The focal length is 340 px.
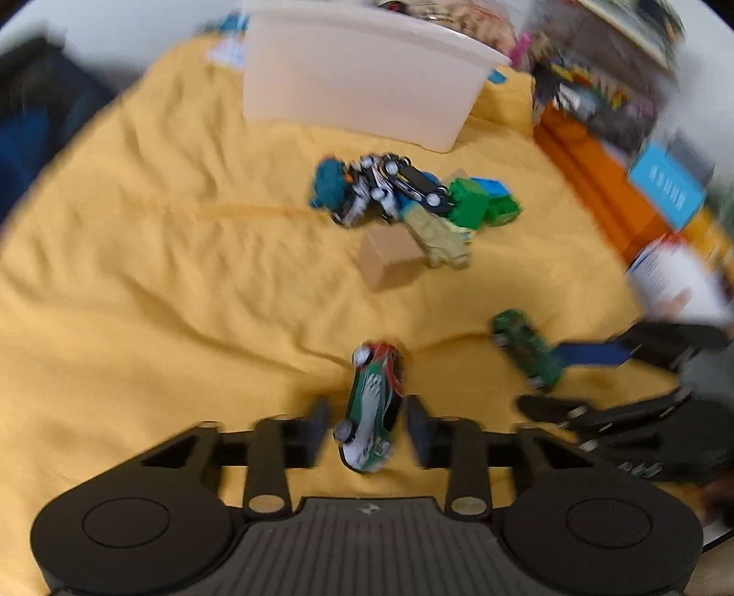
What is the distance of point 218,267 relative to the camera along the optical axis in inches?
7.64

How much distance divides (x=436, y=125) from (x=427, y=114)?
0.018 metres

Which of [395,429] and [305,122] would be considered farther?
[305,122]

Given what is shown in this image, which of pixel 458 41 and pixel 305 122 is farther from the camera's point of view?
pixel 305 122

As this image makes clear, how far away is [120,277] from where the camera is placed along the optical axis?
0.549 ft

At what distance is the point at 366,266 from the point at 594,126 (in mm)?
422

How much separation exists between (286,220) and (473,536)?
0.226 meters

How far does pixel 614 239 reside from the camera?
34.3cm

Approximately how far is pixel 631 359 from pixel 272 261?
0.246m

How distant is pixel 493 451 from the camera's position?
0.089 metres

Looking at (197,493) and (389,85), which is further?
(389,85)

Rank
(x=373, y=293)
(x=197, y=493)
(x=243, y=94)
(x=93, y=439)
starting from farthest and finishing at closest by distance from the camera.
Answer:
(x=243, y=94), (x=373, y=293), (x=93, y=439), (x=197, y=493)

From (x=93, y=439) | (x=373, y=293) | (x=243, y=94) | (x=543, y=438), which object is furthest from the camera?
(x=243, y=94)

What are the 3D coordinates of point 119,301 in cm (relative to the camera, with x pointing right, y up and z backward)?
(-14.0, 1.4, -15.6)

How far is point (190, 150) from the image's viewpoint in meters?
0.245

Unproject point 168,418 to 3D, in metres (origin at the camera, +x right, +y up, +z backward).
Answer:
(-0.094, -0.044, -0.139)

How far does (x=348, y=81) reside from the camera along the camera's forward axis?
0.897ft

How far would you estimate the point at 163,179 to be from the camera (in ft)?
0.715

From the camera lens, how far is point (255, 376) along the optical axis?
16.5cm

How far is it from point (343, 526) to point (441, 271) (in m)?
0.209

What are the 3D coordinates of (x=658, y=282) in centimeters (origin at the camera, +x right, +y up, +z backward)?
(35.1, 5.2, -29.7)

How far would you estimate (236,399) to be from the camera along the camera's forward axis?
0.516 ft
